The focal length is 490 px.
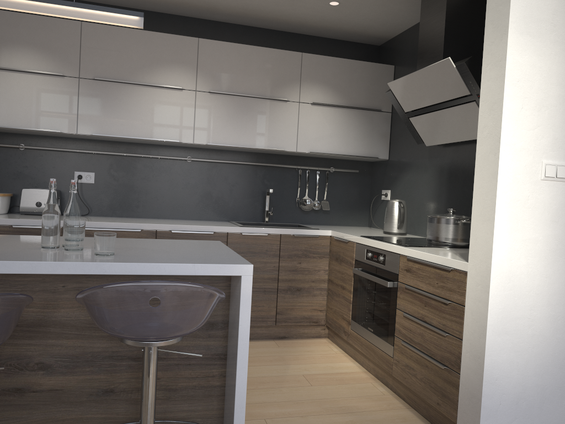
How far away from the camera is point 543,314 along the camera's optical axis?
2.11 m

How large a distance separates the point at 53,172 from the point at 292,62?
2044mm

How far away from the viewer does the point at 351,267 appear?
3374 millimetres

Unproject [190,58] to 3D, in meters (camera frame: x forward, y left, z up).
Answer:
(3.68, 0.69, 1.16)

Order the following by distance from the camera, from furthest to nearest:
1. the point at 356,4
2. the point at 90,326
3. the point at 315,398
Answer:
the point at 356,4
the point at 315,398
the point at 90,326

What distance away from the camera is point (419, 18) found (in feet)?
12.2

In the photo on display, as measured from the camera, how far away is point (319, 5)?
359 centimetres

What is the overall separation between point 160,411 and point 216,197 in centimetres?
239

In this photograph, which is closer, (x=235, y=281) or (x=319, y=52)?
(x=235, y=281)

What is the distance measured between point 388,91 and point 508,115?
151cm

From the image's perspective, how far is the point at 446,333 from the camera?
230 centimetres

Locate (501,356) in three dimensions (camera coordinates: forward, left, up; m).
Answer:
(2.07, -0.93, -0.61)

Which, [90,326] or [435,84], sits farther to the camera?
[435,84]

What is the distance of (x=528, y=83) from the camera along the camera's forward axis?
2033 millimetres

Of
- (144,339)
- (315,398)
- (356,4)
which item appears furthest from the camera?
(356,4)

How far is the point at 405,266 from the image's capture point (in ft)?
8.82

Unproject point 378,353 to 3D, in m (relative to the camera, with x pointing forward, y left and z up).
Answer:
(2.94, -0.58, -0.85)

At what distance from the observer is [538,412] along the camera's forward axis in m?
2.13

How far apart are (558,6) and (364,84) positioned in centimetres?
209

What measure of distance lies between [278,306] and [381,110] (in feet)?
6.02

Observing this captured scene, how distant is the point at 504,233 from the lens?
2.04m

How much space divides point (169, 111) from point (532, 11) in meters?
2.49

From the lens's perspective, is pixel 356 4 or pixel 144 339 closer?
pixel 144 339
